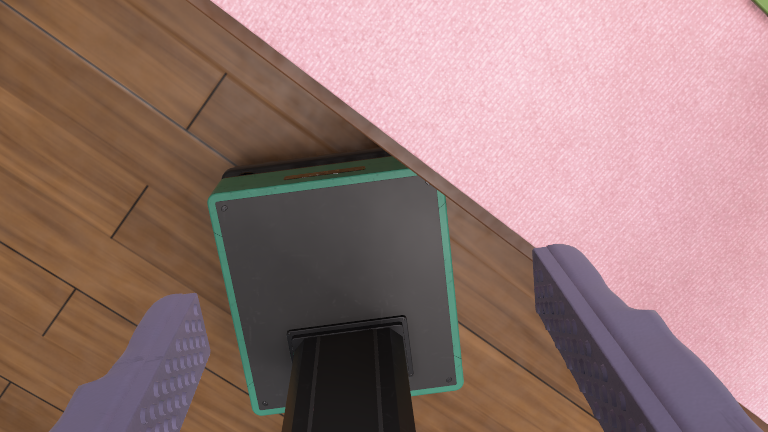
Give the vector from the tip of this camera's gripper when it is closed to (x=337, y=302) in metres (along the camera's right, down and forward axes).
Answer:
(-0.078, 0.131, 1.028)

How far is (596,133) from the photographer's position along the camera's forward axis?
569 millimetres

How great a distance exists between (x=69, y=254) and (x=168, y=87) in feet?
1.36

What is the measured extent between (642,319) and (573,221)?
484 mm

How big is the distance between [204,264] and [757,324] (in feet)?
3.50

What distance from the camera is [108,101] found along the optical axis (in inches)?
51.42

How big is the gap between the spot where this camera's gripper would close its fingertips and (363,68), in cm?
40.1

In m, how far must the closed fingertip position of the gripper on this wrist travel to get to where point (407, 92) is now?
0.40

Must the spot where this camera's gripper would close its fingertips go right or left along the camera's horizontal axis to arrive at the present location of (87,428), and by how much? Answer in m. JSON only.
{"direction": "left", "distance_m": 0.046}

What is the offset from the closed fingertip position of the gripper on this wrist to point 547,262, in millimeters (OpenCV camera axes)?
(41, -10, -12)

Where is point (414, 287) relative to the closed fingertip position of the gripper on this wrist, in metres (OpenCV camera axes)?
(0.057, 0.104, 1.025)

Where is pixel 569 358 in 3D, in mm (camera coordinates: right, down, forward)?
(38, 29, 140)

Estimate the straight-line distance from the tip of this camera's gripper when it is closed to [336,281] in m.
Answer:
1.02

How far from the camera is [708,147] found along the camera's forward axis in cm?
57.7

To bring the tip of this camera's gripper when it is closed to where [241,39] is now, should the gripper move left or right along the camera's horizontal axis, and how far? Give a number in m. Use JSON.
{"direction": "left", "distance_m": 0.118}

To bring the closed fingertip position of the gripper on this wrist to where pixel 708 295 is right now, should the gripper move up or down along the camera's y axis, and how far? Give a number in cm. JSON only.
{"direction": "down", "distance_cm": 5.2}

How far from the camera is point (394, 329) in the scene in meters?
1.20

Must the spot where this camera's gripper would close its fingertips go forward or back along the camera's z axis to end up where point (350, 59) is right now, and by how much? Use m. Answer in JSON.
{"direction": "forward", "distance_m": 0.374}

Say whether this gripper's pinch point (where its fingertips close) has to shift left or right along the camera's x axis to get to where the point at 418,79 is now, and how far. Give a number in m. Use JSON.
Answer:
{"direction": "right", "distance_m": 0.031}

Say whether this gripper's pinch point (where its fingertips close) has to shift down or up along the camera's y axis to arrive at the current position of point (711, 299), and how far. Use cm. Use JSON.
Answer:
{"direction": "down", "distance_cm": 5.6}
